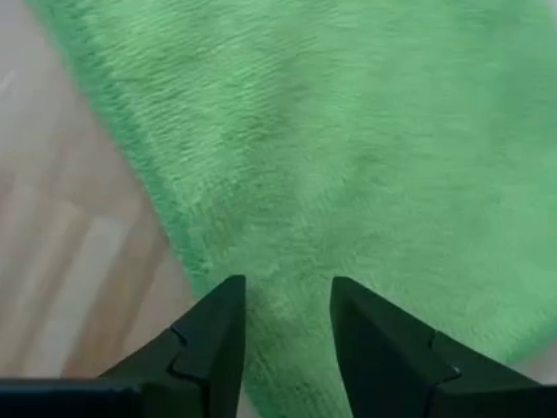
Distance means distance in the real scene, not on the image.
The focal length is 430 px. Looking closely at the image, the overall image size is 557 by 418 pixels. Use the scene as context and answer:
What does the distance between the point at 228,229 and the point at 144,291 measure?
0.028 meters

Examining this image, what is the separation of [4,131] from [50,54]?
0.081ft

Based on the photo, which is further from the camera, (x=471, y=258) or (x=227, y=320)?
(x=471, y=258)

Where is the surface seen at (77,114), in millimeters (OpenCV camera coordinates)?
(-54, -26, 113)

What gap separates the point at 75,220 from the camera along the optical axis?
0.108 metres

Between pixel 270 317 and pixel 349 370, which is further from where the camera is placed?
pixel 270 317

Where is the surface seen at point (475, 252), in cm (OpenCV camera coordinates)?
(6.2, 1.4, 13.7)

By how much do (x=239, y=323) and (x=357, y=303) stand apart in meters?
0.025

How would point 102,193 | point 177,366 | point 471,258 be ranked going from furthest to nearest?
point 471,258
point 102,193
point 177,366

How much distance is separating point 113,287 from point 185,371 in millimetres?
57

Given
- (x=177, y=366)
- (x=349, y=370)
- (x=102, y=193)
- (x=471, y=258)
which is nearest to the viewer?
(x=177, y=366)

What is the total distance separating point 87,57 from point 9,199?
0.145 ft

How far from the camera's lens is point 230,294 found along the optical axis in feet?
0.299

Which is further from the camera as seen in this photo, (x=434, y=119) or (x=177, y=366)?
(x=434, y=119)

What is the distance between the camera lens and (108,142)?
0.114 meters

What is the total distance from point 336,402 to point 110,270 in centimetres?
7.1

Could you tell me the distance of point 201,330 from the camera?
0.239 feet

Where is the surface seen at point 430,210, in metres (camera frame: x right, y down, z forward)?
(0.048, 0.001, 0.136)

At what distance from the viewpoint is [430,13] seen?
0.148 m

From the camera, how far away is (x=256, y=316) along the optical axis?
0.114 metres

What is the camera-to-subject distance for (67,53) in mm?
115

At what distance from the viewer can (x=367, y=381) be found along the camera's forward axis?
3.19 inches

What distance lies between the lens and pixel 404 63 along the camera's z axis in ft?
0.467
